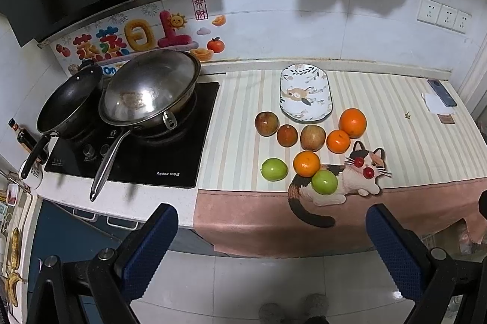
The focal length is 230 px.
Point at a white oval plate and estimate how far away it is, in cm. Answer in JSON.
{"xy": [305, 98], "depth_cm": 71.3}
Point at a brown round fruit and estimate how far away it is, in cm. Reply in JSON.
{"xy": [313, 135], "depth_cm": 56.8}
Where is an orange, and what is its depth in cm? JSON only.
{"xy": [353, 121], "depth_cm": 58.2}
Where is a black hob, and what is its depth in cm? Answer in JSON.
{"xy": [170, 162], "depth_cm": 58.4}
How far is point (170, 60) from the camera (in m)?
0.597
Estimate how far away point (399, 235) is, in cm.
7.7
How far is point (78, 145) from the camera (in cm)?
62.3
